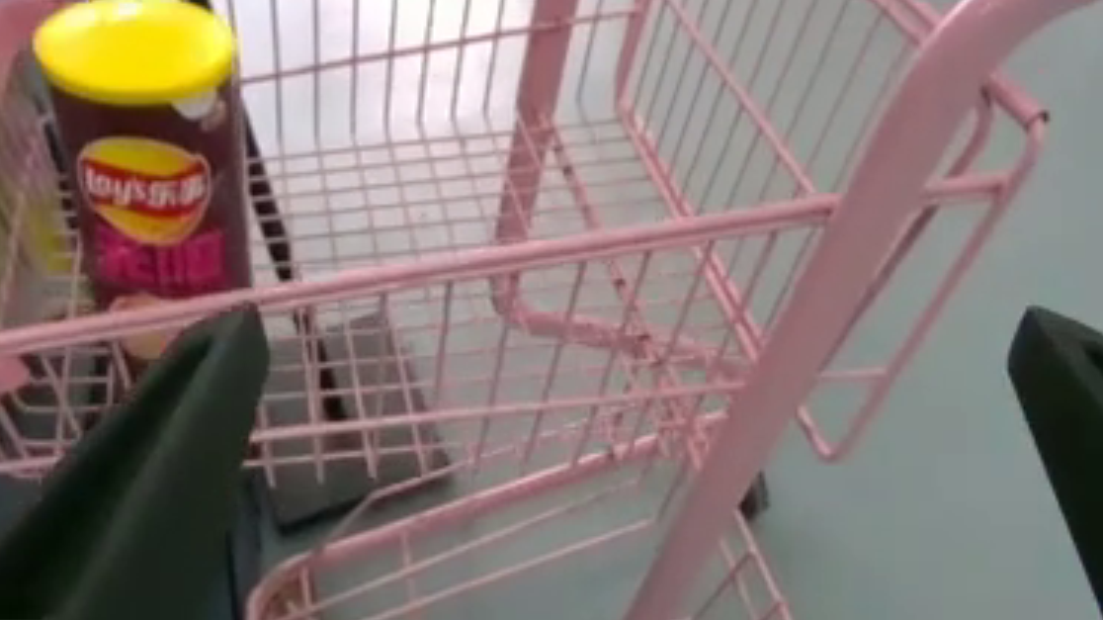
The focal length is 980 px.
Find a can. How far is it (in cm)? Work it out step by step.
Pixel: (131, 48)
Opposite edges: (67, 160), (242, 131)
Size in pixels = sqrt((242 - 67)^2 + (160 - 131)^2) = 177 px
Actual size: about 6.5 cm
Depth = focal length * actual size / size in pixels = 980 * 6.5 / 177 = 36.0 cm
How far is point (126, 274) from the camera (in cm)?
40.8
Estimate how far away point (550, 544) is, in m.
1.115
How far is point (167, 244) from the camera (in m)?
0.397
